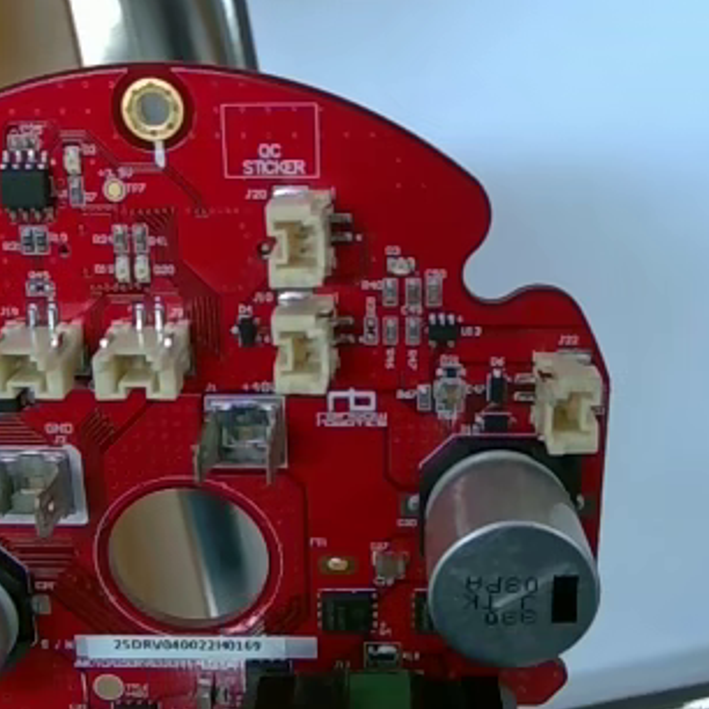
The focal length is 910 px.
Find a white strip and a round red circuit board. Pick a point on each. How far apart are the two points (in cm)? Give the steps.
White strip: pixel (198, 645), depth ~ 10.9 cm
Round red circuit board: pixel (223, 344), depth ~ 10.0 cm
Gap across the image ~ 3.7 cm
Depth gap = 10.9 - 10.0 = 0.9 cm
Total distance = sqrt(gap across the image**2 + depth gap**2) = sqrt(3.7**2 + 0.9**2) = 3.8 cm
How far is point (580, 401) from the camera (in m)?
0.099
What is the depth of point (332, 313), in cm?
9.8
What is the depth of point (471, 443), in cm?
10.3
